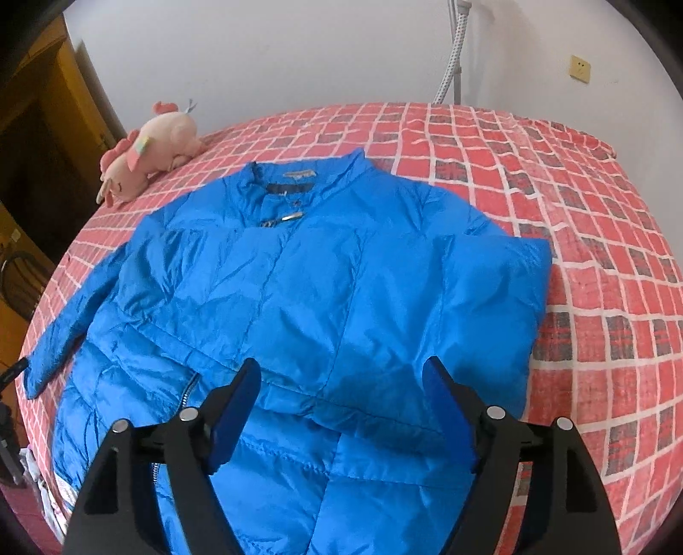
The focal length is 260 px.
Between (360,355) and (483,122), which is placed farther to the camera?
(483,122)

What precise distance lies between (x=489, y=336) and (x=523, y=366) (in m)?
0.029

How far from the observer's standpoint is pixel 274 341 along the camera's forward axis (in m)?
0.183

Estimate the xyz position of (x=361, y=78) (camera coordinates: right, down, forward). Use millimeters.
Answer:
(69, -731, 685)

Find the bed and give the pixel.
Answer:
(598, 239)

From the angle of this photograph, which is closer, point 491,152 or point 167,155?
point 491,152

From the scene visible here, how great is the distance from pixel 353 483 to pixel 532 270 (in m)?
0.179

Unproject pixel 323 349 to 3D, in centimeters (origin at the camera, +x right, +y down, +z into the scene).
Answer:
(-1.2, 4.0, 17.5)

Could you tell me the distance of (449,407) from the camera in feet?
0.275

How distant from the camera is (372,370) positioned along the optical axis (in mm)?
162

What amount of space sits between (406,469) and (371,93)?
3.276ft

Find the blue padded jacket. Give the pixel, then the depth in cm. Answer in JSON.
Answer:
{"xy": [307, 299], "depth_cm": 19.4}

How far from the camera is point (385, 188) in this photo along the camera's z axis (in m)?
0.248

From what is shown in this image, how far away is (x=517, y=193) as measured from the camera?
0.242m

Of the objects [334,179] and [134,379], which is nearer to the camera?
[134,379]

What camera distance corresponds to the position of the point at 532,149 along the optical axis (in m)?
0.294

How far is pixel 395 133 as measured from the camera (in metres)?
0.357

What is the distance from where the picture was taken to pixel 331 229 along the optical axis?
23.3 centimetres

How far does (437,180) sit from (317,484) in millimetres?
309
